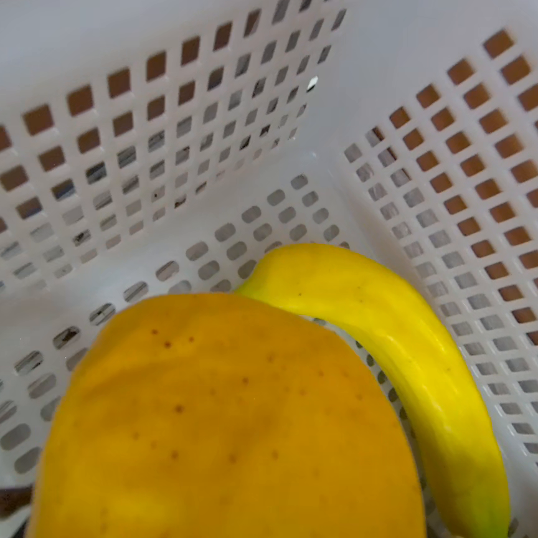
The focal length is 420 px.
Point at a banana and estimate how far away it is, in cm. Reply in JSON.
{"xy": [405, 341], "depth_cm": 16.8}
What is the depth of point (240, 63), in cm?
13.2
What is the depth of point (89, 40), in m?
0.088
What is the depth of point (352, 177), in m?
0.191
